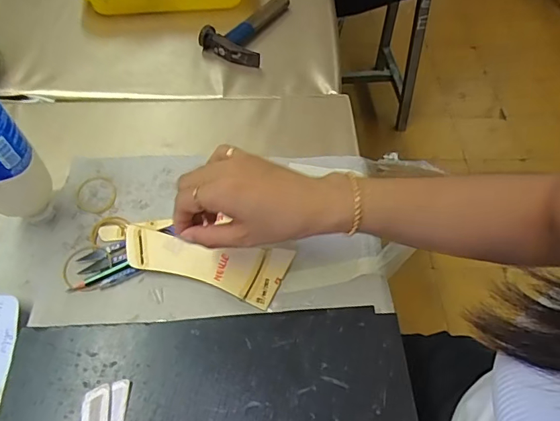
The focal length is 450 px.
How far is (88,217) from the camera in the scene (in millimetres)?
465

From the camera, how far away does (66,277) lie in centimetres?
42.6

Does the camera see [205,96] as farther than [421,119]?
No

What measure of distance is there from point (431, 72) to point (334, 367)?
148.0 cm

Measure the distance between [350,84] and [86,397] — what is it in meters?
1.373

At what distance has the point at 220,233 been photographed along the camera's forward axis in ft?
1.171

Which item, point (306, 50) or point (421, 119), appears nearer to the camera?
point (306, 50)

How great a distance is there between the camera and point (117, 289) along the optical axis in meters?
0.421

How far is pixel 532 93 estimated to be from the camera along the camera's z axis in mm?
1572

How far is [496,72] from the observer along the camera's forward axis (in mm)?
1685

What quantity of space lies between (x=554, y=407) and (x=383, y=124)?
1.451 meters

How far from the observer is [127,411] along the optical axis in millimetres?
325

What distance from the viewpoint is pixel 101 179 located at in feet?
1.606

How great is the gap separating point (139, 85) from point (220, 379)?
409 millimetres

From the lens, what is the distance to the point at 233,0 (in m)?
0.655

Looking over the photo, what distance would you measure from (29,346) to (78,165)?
217 millimetres

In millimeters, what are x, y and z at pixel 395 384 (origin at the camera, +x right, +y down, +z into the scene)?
(87, 131, 340)

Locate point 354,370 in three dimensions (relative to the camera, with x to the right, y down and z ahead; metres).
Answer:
(0.057, 0.123, 0.345)

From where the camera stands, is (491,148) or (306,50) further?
(491,148)

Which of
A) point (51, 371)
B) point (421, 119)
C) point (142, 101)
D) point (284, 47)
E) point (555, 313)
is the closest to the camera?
point (555, 313)

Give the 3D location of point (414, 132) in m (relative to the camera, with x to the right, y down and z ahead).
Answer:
(0.465, -0.268, 1.557)

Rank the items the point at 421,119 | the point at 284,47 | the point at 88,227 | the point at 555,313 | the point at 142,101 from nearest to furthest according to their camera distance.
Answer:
the point at 555,313, the point at 88,227, the point at 142,101, the point at 284,47, the point at 421,119

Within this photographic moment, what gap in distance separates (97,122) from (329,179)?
0.324 meters
